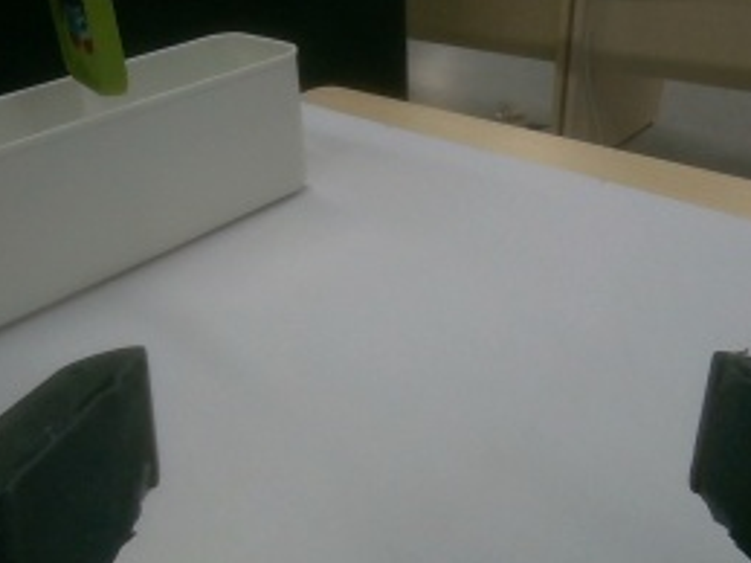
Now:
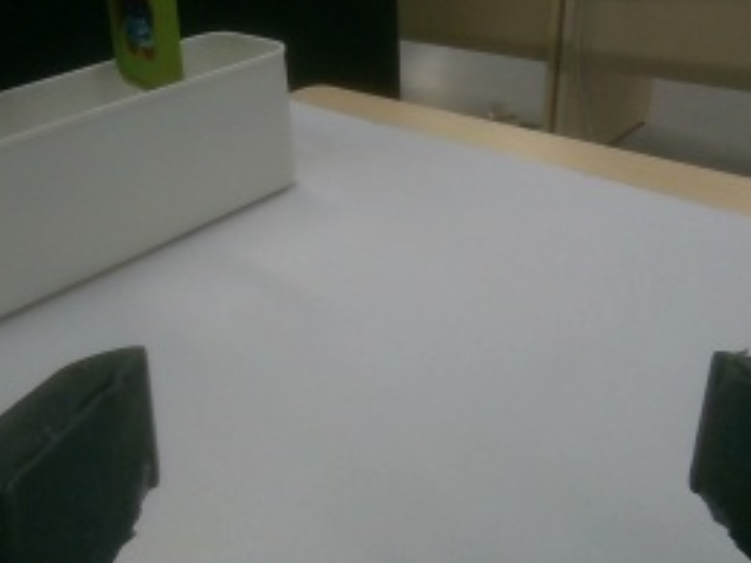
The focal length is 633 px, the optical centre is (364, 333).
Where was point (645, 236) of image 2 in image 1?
[665, 244]
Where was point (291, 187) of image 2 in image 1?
[301, 191]
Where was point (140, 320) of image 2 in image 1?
[146, 324]
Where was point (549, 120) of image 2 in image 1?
[557, 121]
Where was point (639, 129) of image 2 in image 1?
[647, 130]
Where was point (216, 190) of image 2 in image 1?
[225, 194]
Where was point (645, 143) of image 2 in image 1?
[654, 144]
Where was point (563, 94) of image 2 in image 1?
[572, 95]
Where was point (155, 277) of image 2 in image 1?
[163, 283]
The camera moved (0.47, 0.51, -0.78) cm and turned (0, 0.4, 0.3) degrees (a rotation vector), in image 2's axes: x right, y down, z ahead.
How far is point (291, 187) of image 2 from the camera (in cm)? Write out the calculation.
In image 1: (301, 191)
Lens distortion: small
Corrected for the turn = (301, 191) rotated by (0, -0.4, -0.3) degrees = (296, 191)
Shift in x = 296 - 291 = 5 px, too small to triangulate
Depth by eye ~ 45.5 cm
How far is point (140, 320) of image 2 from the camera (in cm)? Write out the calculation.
In image 1: (146, 324)
Lens distortion: small
Corrected for the turn = (146, 324) rotated by (0, -0.4, -0.3) degrees = (141, 325)
Shift in y = 325 - 320 = 5 px, too small to triangulate
Depth by eye ~ 34.3 cm
